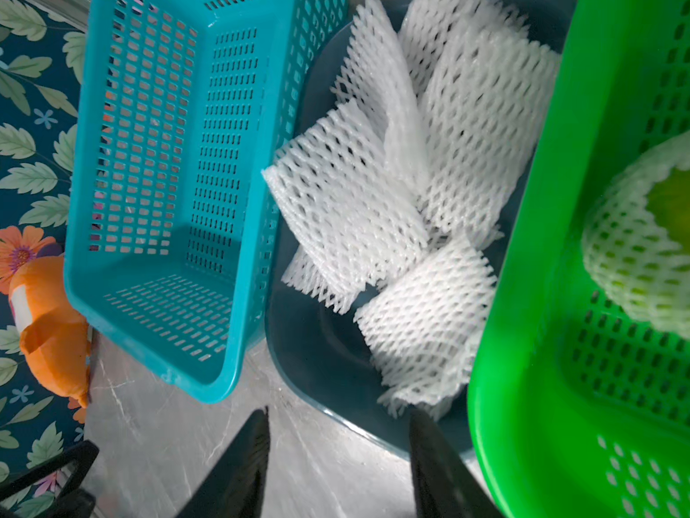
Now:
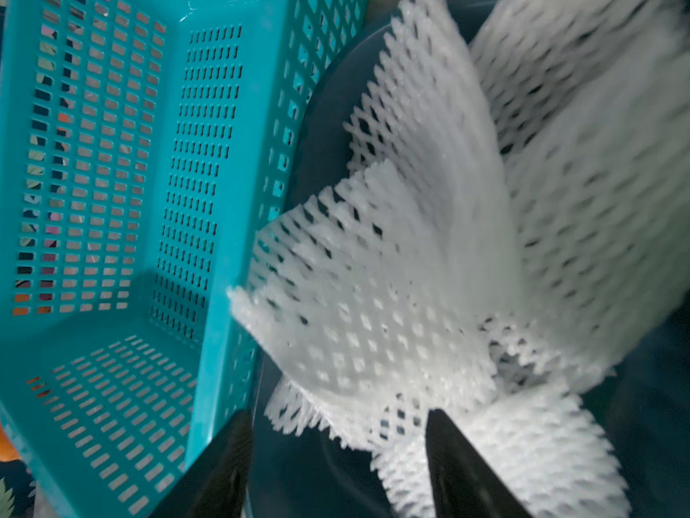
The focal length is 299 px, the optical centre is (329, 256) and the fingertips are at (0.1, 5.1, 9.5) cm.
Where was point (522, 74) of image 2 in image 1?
[426, 47]
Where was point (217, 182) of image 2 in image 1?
[239, 148]
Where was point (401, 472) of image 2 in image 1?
[373, 321]
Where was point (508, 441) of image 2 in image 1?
[435, 278]
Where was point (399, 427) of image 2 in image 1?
[369, 284]
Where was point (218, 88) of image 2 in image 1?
[238, 77]
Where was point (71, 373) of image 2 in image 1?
[132, 293]
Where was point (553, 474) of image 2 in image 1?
[463, 295]
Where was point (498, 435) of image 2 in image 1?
[428, 276]
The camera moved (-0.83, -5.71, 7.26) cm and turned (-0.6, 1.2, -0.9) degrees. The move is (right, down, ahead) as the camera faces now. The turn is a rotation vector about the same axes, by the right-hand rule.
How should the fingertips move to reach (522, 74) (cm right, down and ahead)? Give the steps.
In image 1: (426, 47)
Lens distortion: small
With the camera's turn undone = (426, 47) rotated by (0.6, -1.2, 0.9) degrees = (423, 45)
Parallax in x = 423 − 522 = -99 px
Pixels from centre = 423 − 329 = 94 px
Depth = (focal length × move right − pixels from centre × move ahead) / parallax = (299 × (-0.83) − 94 × 7.26) / (-99) = (-248.17 − 682.44) / (-99) = -930.61 / (-99) = 9.4 cm
Right of the camera ≈ 6.0 cm
Down from the camera ≈ -5.3 cm
From the fingertips = (right, down, depth) − fingertips = (6.0, -5.3, 9.4) − (0.1, 5.1, 9.5) = (5.9, -10.4, -0.1) cm
If I closed now, would that point be between the fingertips? no
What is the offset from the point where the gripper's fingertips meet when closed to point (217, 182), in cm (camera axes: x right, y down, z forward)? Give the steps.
In image 1: (239, 148)
Lens distortion: small, but non-square pixels can throw off triangulation
Estimated depth ≈ 25.6 cm
Right of the camera ≈ -9.6 cm
Down from the camera ≈ -5.9 cm
From the fingertips = (right, down, depth) − fingertips = (-9.6, -5.9, 25.6) − (0.1, 5.1, 9.5) = (-9.7, -11.0, 16.1) cm
If I closed now, would that point be between the fingertips? no
